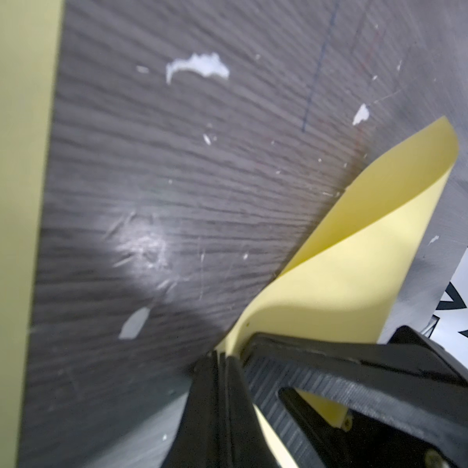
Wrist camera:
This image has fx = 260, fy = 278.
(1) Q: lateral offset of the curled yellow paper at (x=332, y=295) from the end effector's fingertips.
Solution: It's 4.8 centimetres to the right.
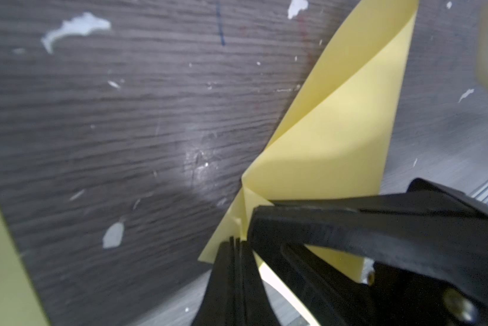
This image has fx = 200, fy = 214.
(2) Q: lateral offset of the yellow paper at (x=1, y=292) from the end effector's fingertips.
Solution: It's 6.5 centimetres to the left.
